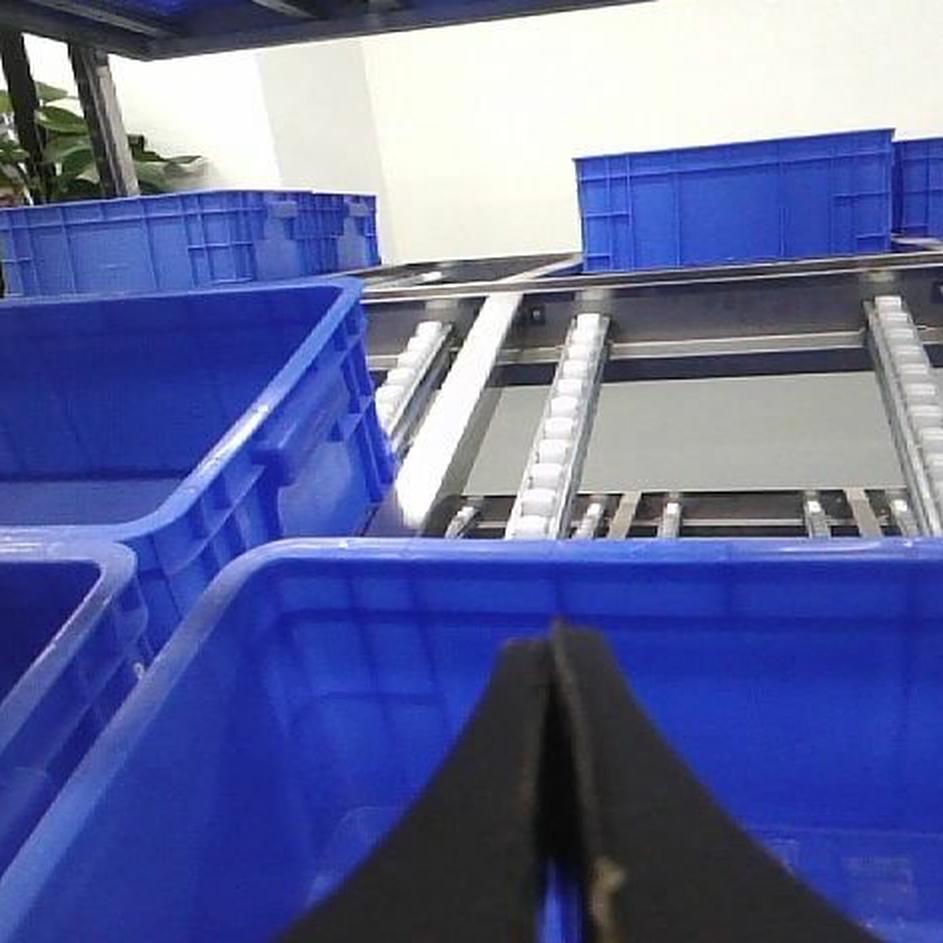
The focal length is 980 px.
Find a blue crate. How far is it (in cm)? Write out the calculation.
Position in the image: (786, 198)
Endpoints: (583, 217), (889, 190)
Span in the image = √((889 − 583)² + (217 − 190)²) = 307 px
True span ≈ 42.6 cm
Depth = focal length × true span ÷ span in the image = 980 × 42.6 ÷ 307 = 136.0 cm
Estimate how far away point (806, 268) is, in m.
1.053
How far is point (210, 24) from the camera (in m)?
2.044
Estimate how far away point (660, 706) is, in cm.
43.6
